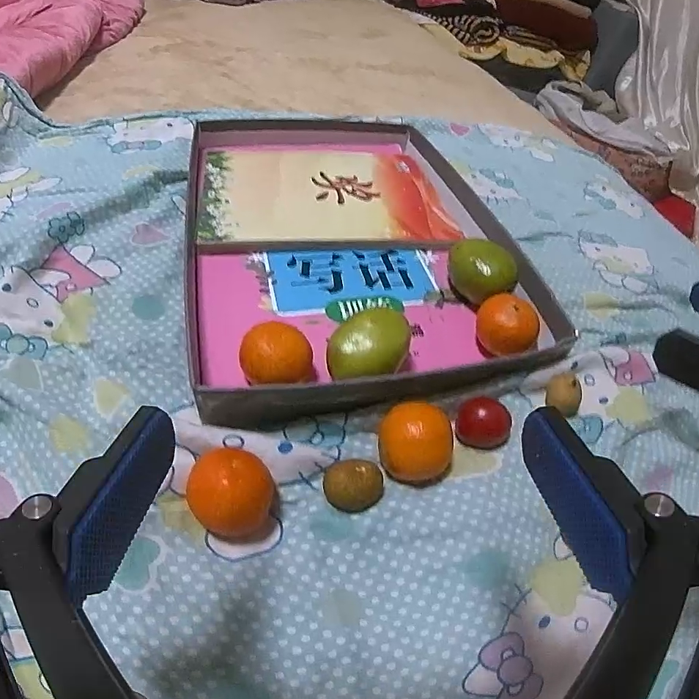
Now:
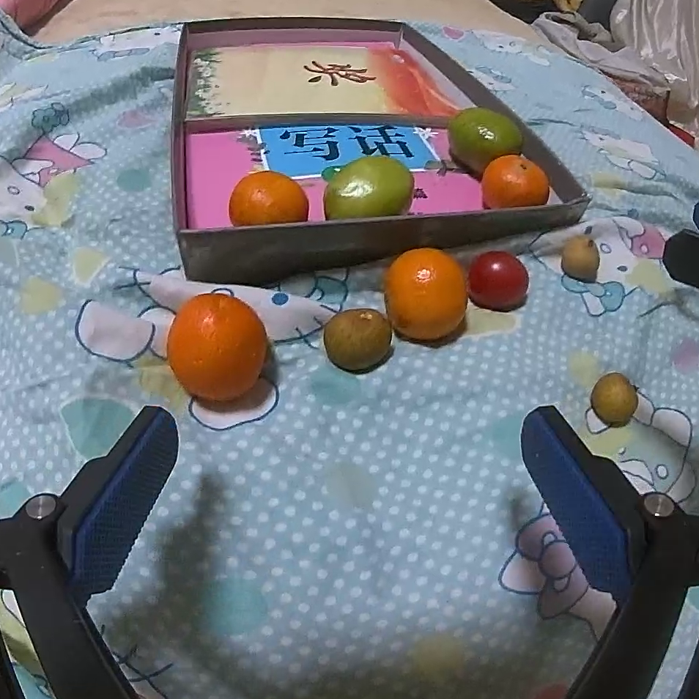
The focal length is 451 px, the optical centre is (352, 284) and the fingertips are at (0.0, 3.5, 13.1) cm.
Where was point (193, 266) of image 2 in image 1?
[208, 413]
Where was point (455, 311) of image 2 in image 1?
[441, 460]
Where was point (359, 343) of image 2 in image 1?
[353, 492]
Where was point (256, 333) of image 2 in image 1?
[265, 485]
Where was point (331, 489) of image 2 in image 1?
[325, 613]
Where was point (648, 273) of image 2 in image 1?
[628, 403]
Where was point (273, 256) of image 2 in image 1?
[280, 406]
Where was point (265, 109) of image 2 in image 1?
[273, 233]
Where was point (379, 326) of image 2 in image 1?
[371, 477]
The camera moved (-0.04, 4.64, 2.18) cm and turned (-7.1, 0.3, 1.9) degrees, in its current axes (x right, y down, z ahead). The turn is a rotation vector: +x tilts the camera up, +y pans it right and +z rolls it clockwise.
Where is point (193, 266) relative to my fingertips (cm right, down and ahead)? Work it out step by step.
Match in image 1: (208, 413)
Lens distortion: too large to triangulate
Estimated depth ≈ 18.6 cm
Right of the camera ≈ -6.9 cm
Down from the camera ≈ -0.8 cm
Offset = (right, down, depth) − fingertips = (-6.9, -0.8, 18.6) − (0.0, 3.5, 13.1) = (-6.9, -4.3, 5.5) cm
If I closed now, would that point be between the fingertips? no
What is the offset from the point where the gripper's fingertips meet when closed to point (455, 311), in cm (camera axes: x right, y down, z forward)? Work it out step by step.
Match in image 1: (441, 460)
Lens distortion: too large to triangulate
Estimated depth ≈ 18.9 cm
Right of the camera = (x − centre x) × depth ÷ focal length = (455 − 352) × 18.9 ÷ 451 = 4.3 cm
Down from the camera = (y − centre y) × depth ÷ focal length = (311 − 284) × 18.9 ÷ 451 = 1.1 cm
Offset = (right, down, depth) − fingertips = (4.3, 1.1, 18.9) − (0.0, 3.5, 13.1) = (4.3, -2.4, 5.8) cm
If I closed now, would that point be between the fingertips? no
